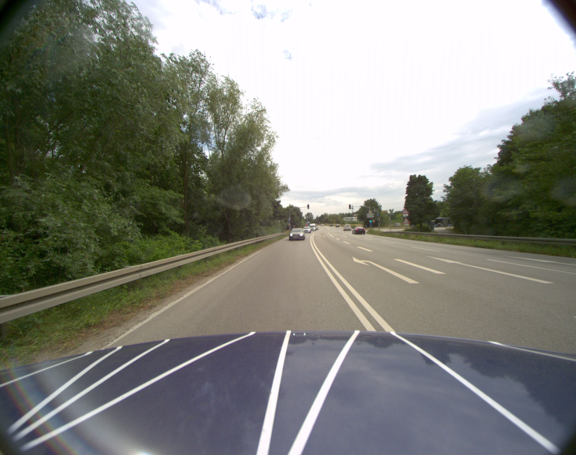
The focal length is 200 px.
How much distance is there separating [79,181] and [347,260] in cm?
1120

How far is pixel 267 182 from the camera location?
58.5 ft

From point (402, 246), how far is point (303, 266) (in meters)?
11.5

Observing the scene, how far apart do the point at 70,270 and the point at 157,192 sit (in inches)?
338

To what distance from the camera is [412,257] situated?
10616mm

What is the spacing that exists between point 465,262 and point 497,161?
101 feet

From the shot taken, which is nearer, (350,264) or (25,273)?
(25,273)

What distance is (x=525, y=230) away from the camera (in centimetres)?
2050

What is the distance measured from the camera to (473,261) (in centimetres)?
918

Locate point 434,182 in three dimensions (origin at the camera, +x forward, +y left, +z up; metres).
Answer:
(38.43, -27.56, 8.99)

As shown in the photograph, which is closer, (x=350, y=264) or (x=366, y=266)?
(x=366, y=266)

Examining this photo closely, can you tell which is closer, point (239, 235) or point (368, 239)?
point (239, 235)

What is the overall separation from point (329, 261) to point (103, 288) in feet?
26.3

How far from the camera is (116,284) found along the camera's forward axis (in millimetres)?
3949

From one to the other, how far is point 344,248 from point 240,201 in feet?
30.8

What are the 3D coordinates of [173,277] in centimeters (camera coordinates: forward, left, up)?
(598, 342, -140)

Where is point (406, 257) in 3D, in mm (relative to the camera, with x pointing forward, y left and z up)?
(10690, -6180, -1443)

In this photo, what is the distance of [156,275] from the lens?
504 cm

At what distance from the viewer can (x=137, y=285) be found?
4461 mm

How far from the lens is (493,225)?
24.7 metres

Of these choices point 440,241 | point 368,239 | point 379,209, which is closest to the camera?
point 440,241

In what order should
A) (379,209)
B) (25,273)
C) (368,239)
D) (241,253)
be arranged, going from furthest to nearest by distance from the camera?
(379,209), (368,239), (241,253), (25,273)

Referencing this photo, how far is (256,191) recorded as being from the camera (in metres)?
17.7
